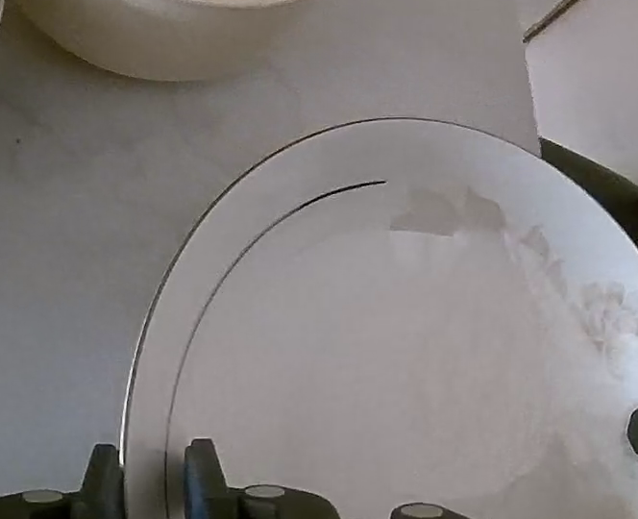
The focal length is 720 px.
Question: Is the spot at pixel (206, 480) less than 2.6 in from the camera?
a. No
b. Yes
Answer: a. No

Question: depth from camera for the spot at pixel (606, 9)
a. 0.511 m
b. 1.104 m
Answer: b. 1.104 m

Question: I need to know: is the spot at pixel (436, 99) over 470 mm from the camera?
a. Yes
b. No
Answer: b. No

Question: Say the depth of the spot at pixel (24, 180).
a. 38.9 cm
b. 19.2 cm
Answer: b. 19.2 cm

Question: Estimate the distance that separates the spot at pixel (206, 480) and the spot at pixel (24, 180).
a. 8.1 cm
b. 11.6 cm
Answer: b. 11.6 cm

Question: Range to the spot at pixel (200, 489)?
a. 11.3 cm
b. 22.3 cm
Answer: a. 11.3 cm

